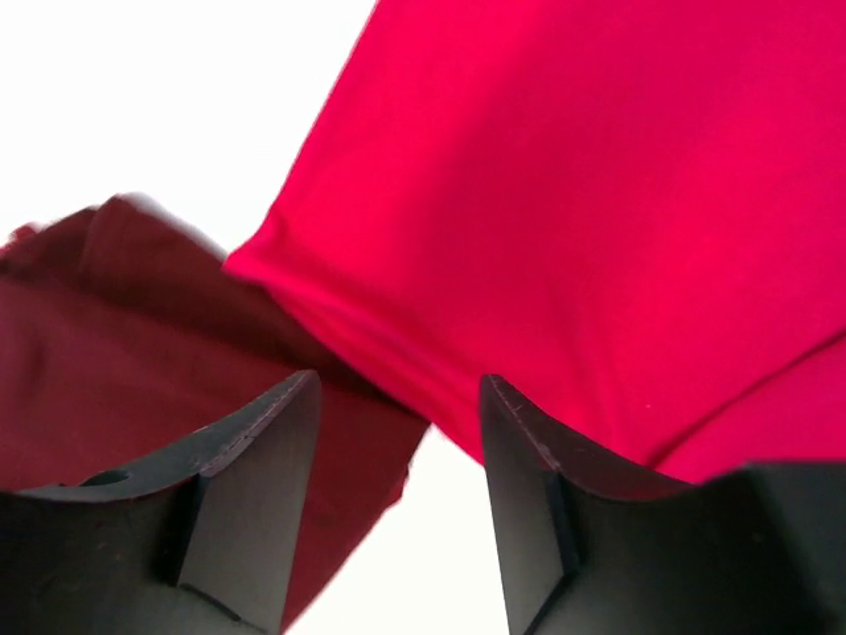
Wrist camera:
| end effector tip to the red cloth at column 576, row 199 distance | 0.133 meters |
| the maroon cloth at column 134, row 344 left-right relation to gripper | Left |
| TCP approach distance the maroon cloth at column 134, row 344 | 0.051 meters |
